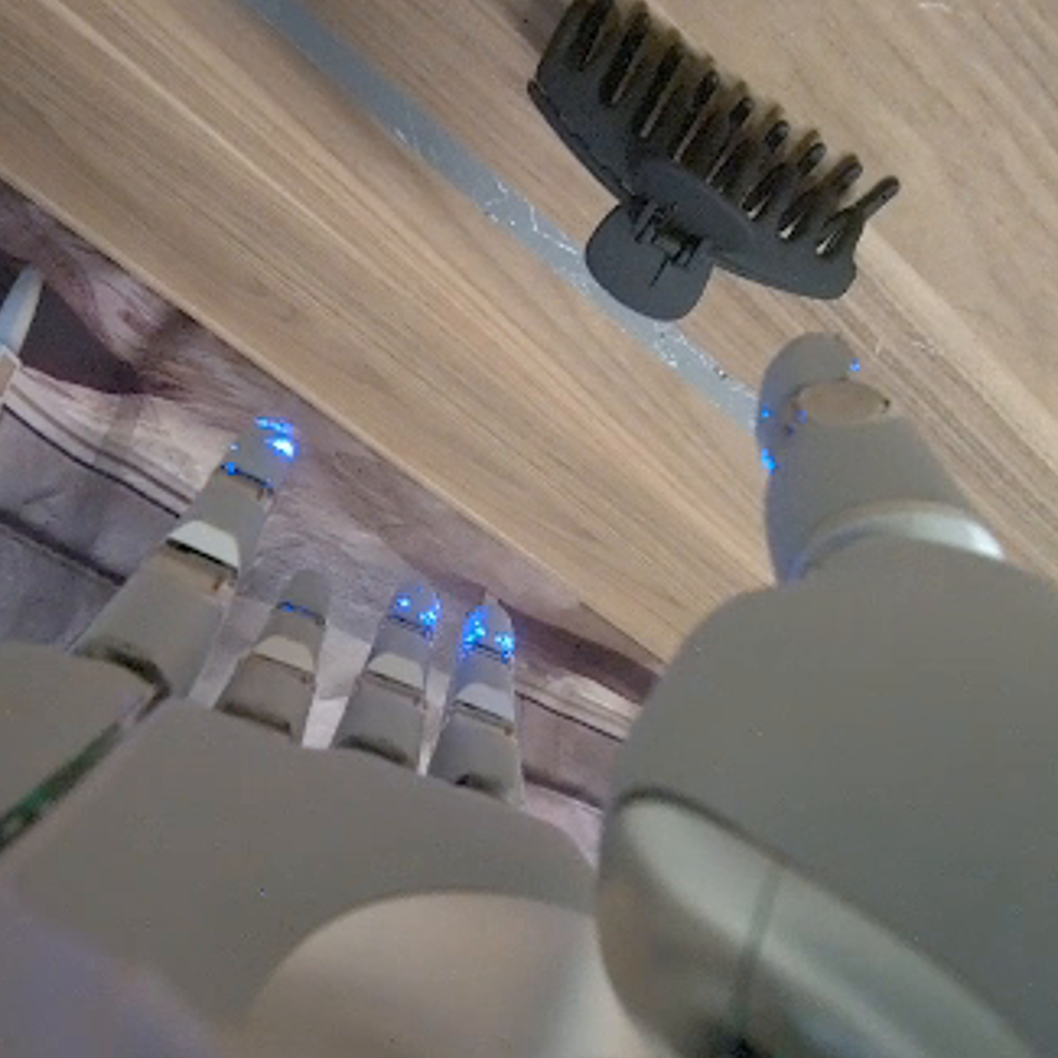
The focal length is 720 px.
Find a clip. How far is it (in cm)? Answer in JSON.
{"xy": [714, 167], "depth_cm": 20.9}
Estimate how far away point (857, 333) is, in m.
0.265
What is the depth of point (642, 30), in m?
0.209
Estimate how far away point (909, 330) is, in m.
0.254
